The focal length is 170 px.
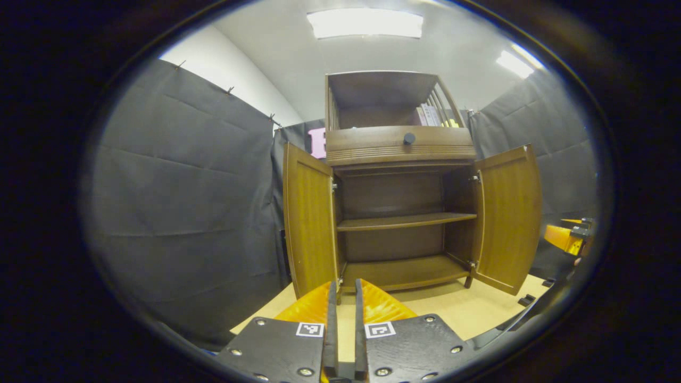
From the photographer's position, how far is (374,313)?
69mm

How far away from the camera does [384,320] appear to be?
62 millimetres

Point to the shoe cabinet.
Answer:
(400,212)

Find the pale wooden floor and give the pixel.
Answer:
[468,314]

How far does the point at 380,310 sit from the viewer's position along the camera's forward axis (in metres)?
0.070

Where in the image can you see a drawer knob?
(408,139)
